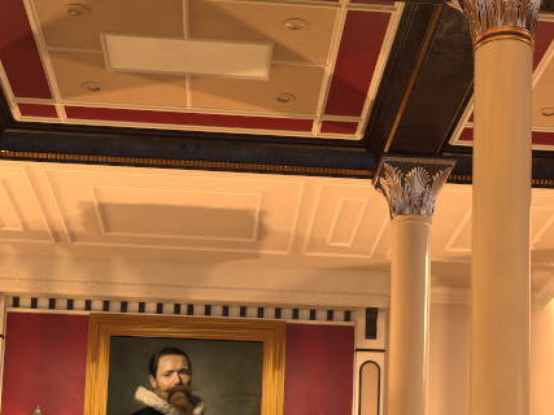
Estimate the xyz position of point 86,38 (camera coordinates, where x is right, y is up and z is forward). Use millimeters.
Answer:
(-1471, 1232, 9177)

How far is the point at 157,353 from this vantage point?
47.8 feet

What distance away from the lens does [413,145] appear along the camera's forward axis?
32.9 feet

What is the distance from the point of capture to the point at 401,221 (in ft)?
33.3

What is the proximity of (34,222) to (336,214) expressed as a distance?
11.5ft

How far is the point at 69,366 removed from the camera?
14.5 m

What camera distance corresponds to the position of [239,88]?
9.86 metres

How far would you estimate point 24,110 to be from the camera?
10391mm

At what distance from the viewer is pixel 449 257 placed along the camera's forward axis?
46.3 feet

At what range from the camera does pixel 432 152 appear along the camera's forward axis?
10.2 meters

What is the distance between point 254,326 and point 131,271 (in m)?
1.72

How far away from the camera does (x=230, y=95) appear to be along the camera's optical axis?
997 centimetres

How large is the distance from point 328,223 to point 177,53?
4.25 meters

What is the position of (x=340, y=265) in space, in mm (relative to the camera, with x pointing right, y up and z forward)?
(797, -727, 14538)

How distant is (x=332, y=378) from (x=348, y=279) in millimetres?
1279

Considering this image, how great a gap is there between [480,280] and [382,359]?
808 centimetres

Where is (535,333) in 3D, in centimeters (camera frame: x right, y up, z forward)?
(350, -167, 1523)

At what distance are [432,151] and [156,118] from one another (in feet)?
8.03

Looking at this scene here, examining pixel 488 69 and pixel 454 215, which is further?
pixel 454 215
